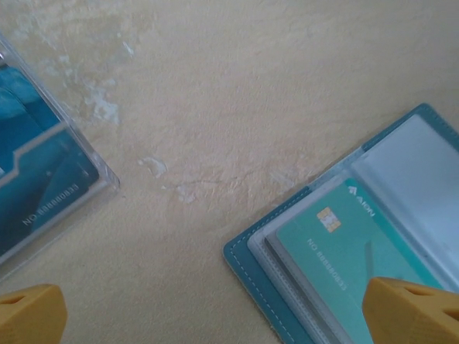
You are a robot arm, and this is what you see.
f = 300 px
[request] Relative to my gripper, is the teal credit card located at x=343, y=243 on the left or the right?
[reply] I'd say right.
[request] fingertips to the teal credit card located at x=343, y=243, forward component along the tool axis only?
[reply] About 48 millimeters along the axis.
